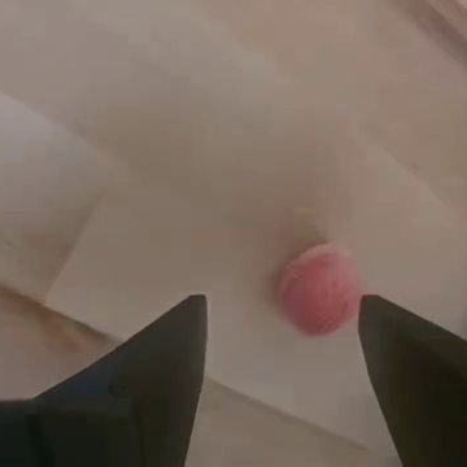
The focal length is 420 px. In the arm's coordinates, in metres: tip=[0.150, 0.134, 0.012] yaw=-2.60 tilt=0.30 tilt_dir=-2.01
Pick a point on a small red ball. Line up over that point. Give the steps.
Small red ball: pixel (318, 288)
Spot straight below the gripper: (258, 276)
Error right in the image ≈ 0.019 m
Error up in the image ≈ -0.005 m
Image right, in the arm's axes = (cos(yaw), sin(yaw)) = (cos(-2.60), sin(-2.60)) = (-0.857, -0.516)
Image up, in the arm's axes = (-sin(yaw), cos(yaw)) = (0.516, -0.857)
Move = error right × image right + error up × image up = 0.019 × (-0.857, -0.516) + (-0.005) × (0.516, -0.857) = (-0.019, -0.006) m
Goal = tip + move = (0.150, 0.134) + (-0.019, -0.006) = (0.131, 0.128) m
Distance to move = √((-0.019)² + (-0.006)²) = 0.01992 m
Lined up already (within 0.02 m)? 0.01992 < 0.02, so yes
